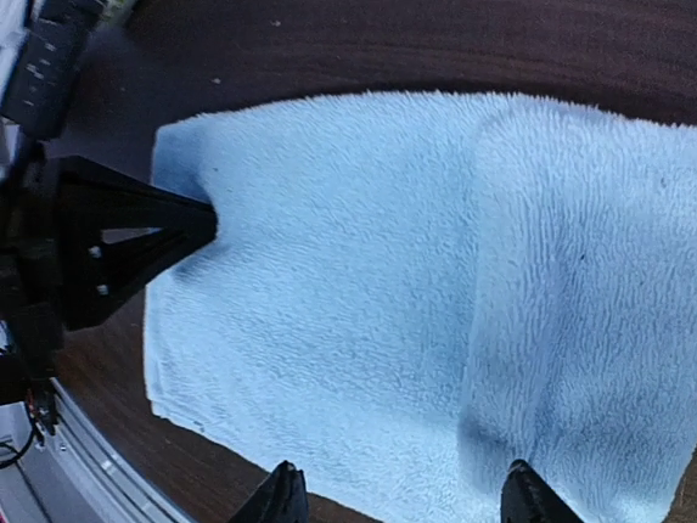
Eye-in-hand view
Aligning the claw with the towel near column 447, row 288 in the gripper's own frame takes 15 millimeters right and 24 millimeters up.
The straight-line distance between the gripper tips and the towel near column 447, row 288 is 66 millimeters.
